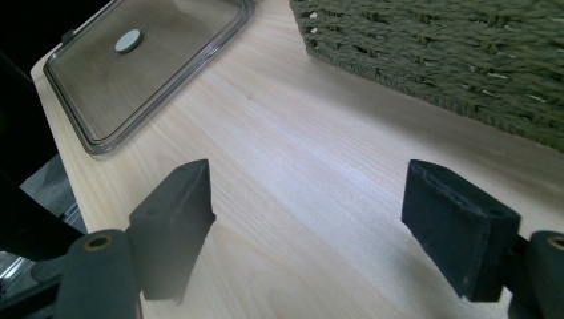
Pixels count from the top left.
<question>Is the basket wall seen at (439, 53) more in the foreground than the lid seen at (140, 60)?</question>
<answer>Yep</answer>
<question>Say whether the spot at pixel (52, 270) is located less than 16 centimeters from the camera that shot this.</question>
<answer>Nope</answer>
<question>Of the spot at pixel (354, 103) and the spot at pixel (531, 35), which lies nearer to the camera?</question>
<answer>The closer one is the spot at pixel (531, 35).</answer>
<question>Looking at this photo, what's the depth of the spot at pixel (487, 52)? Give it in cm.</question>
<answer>About 11.2 centimeters from the camera.</answer>
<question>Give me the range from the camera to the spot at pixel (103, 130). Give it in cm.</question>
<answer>The spot at pixel (103, 130) sits about 26.3 centimeters away.</answer>
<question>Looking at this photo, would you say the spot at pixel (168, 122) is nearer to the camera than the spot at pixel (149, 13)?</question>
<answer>Yep</answer>
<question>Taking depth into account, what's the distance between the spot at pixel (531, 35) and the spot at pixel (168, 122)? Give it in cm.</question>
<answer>It comes to 22.4 centimeters.</answer>
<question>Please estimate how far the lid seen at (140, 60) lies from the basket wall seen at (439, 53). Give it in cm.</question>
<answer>Roughly 29.1 centimeters in a straight line.</answer>
